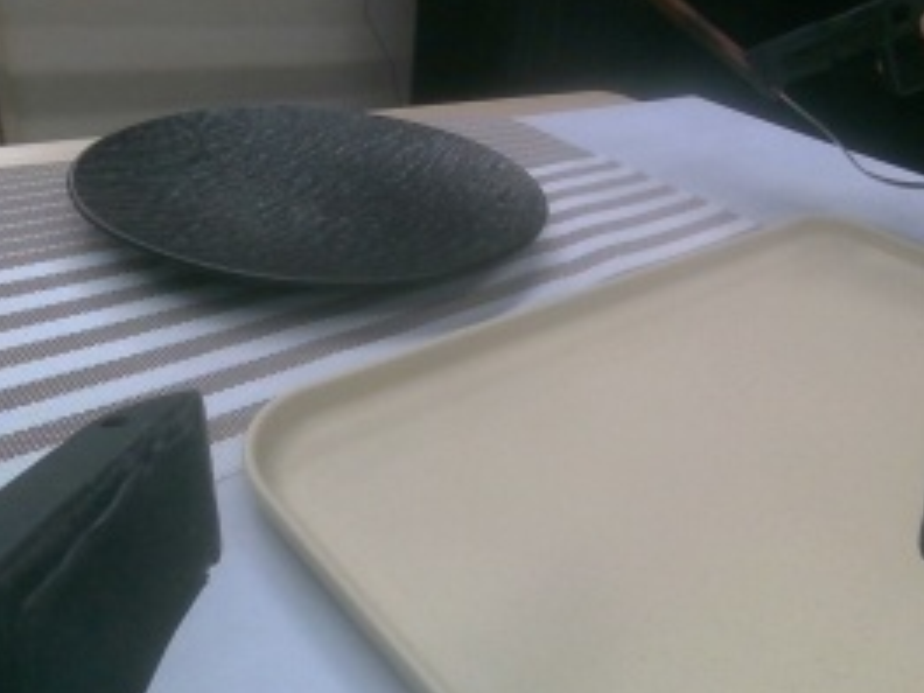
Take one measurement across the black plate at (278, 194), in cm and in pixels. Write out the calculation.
True span ≈ 20.4 cm
Edge pixels: (71, 177), (545, 214)
Span in pixels = √((545 - 71)² + (214 - 177)²) = 475 px
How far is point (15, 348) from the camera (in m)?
0.25
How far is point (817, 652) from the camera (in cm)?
19.0
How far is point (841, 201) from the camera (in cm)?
50.8
